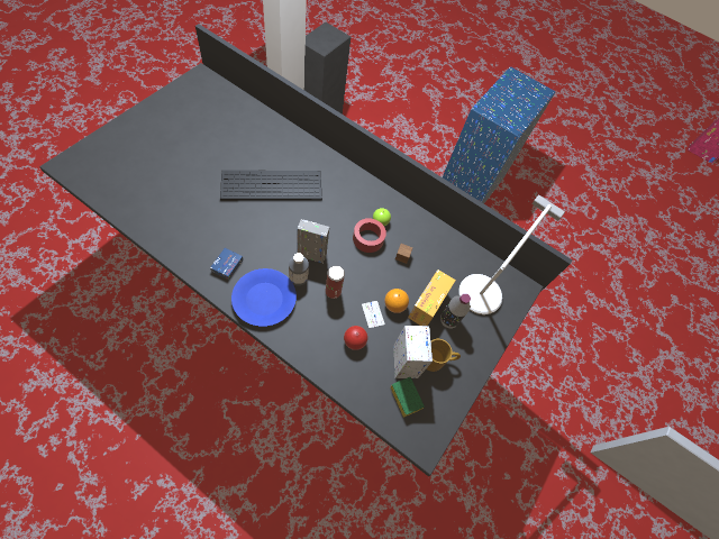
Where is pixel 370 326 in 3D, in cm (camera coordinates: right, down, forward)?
(3.4, 18.1, 147.6)

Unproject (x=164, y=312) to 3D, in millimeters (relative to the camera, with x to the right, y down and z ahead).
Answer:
(-983, 218, 2337)

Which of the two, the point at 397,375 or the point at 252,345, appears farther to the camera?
the point at 252,345

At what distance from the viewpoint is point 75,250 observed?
8.002 ft

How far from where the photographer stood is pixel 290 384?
7.356 feet

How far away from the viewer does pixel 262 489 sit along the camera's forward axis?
2.015m

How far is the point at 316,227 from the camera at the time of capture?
1429mm

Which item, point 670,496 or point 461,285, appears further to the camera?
point 670,496

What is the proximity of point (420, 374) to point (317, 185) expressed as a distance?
77.3cm

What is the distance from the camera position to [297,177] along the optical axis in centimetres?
170.2

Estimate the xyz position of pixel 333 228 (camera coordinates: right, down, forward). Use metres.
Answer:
(-0.093, -0.145, 1.636)

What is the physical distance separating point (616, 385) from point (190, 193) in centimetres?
228.4

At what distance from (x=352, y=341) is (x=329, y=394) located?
16.6cm

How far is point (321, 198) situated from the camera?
1676mm

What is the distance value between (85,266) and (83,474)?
101.8cm

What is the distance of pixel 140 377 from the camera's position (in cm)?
217.5

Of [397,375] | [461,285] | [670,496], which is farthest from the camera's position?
[670,496]

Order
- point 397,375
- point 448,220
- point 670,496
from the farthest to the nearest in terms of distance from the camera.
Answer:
point 670,496, point 448,220, point 397,375

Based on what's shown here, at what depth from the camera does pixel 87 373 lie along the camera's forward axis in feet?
7.072

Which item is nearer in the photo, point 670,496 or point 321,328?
point 321,328

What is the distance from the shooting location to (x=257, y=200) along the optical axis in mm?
1651

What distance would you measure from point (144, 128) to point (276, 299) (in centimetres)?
87.5

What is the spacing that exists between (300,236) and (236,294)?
0.272 meters
